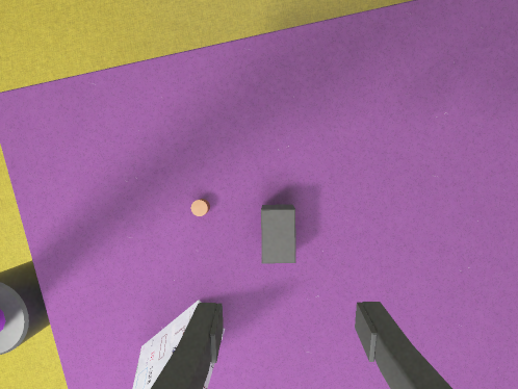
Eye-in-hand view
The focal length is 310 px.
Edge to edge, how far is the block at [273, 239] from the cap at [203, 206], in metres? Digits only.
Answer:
0.060
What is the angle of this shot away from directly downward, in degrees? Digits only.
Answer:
5
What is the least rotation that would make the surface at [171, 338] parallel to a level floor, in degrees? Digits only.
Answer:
70
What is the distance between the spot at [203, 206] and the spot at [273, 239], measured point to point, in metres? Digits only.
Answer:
0.087
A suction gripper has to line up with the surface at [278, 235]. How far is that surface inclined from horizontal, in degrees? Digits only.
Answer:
0
